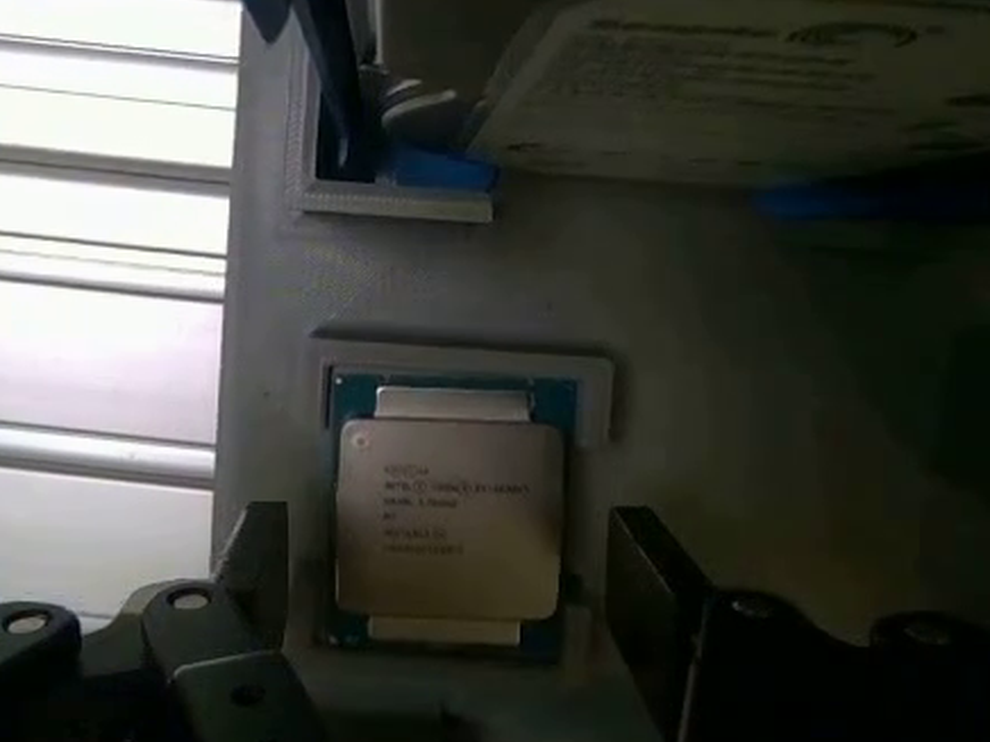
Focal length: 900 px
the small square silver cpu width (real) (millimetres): 42
